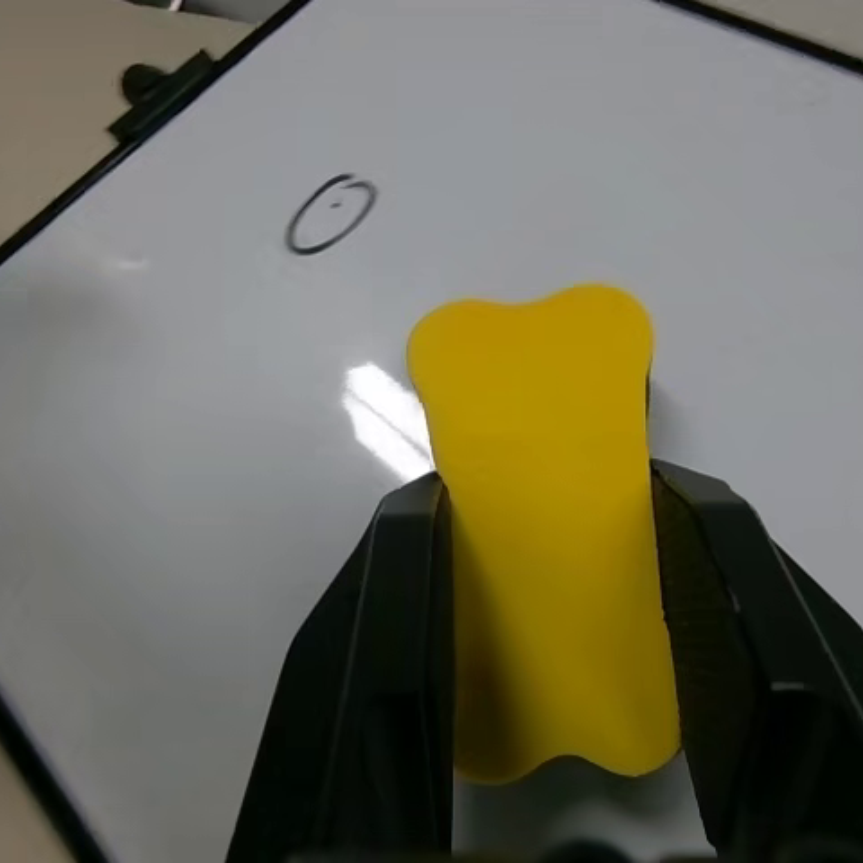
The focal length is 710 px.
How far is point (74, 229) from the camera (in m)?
0.16
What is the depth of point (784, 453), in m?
0.11
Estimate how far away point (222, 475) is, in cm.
12.9
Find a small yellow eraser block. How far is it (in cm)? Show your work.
Pixel: (533, 387)
Edge pixels: (527, 305), (558, 753)
Span in the image = √((558 − 527)² + (753 − 305)²) = 449 px
Physical span ≈ 6.1 cm
Distance from the camera = focal length × physical span ÷ span in the image = 710 × 6.1 ÷ 449 = 9.6 cm
